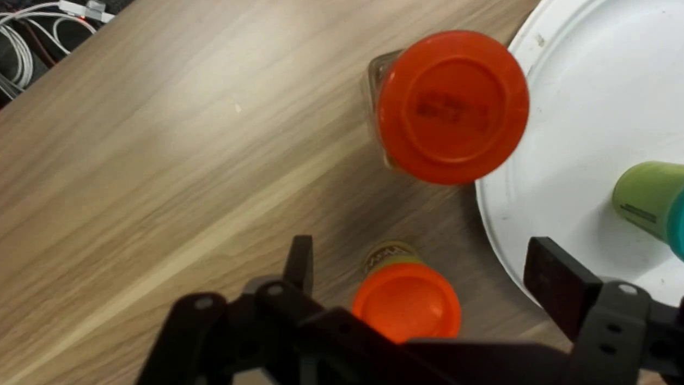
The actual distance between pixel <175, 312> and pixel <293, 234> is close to 132 mm.
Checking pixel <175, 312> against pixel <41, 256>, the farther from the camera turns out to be pixel <41, 256>.
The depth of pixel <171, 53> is 213 mm.
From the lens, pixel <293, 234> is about 235 mm away.
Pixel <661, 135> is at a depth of 217 mm.
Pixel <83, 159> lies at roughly 228 mm from the camera.
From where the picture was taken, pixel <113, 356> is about 257 mm away.
